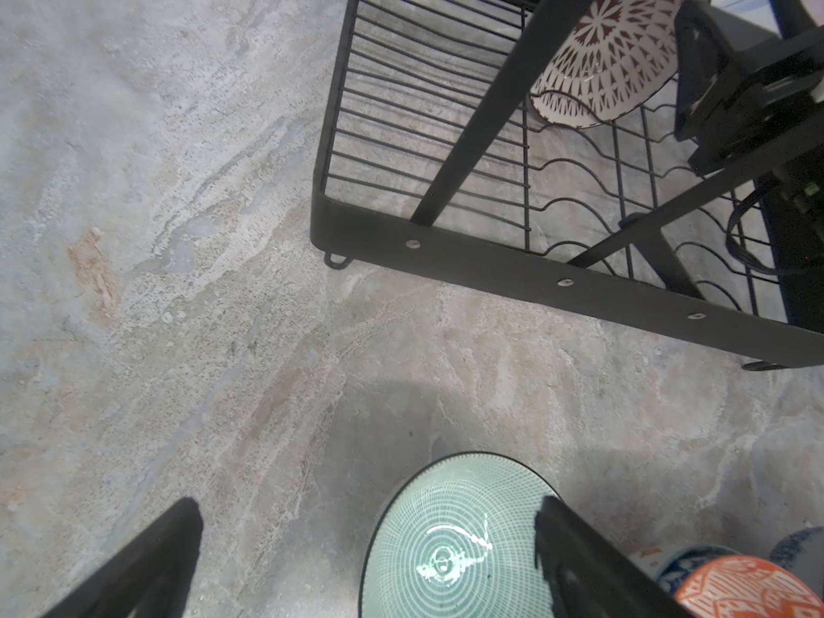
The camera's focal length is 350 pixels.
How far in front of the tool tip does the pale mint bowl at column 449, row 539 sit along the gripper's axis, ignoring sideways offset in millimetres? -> 63 mm
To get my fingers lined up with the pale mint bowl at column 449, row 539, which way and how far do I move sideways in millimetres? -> right: 48 mm
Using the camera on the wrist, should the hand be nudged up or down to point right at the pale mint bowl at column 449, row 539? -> down
